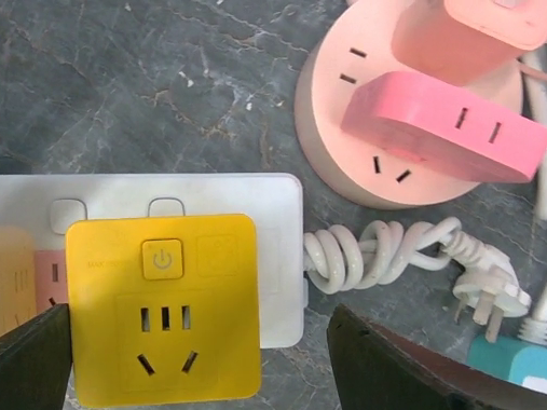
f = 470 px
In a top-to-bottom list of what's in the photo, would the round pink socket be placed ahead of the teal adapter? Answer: yes
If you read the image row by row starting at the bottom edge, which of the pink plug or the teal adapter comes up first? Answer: the teal adapter
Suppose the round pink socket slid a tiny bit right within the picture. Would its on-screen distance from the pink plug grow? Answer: no
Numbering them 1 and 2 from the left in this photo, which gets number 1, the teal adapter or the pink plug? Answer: the pink plug
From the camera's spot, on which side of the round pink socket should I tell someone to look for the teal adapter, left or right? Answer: right
